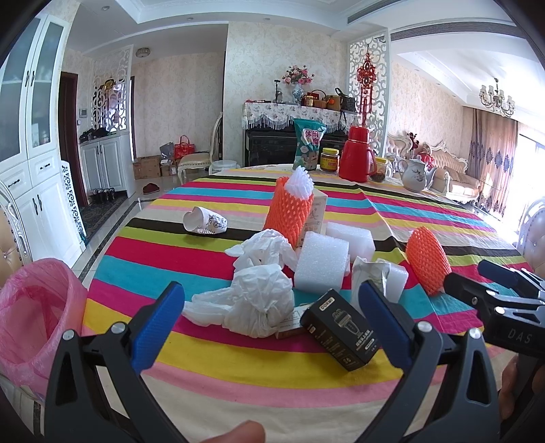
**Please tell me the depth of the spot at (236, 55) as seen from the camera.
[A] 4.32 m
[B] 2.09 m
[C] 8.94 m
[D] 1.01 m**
B

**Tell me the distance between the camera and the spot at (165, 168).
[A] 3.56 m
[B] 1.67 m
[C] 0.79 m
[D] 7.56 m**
A

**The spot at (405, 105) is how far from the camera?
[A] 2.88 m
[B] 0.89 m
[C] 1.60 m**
A

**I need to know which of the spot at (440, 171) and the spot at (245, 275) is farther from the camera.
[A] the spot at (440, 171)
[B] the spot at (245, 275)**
A

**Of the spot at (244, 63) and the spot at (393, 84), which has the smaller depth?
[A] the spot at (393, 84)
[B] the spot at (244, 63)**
B

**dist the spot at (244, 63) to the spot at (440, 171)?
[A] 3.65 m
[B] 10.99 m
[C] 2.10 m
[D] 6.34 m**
A

